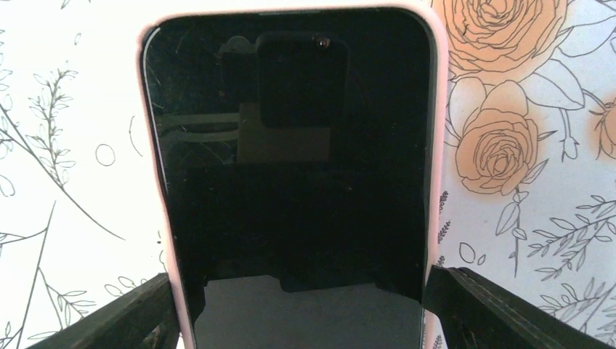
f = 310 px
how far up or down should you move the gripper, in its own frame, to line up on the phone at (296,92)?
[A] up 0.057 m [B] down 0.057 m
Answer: A
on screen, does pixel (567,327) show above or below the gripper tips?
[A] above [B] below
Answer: B
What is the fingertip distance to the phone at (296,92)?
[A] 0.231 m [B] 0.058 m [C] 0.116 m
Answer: B
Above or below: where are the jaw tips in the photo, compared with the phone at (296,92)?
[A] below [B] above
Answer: A
